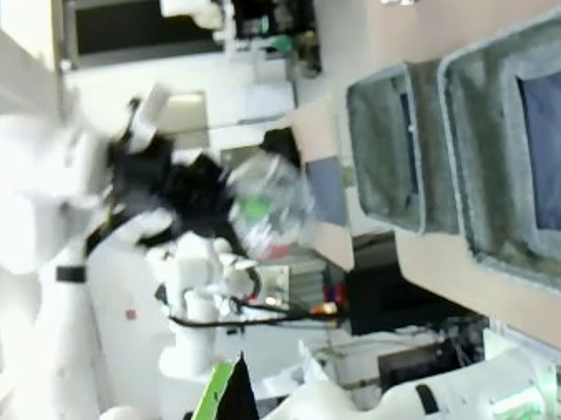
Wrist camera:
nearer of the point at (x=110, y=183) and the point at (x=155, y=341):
point at (x=110, y=183)
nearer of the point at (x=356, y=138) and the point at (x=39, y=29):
point at (x=356, y=138)
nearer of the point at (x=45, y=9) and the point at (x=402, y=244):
point at (x=402, y=244)
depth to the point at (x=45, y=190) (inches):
24.3
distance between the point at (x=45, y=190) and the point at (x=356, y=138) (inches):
20.5
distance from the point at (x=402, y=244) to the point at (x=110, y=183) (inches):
23.2
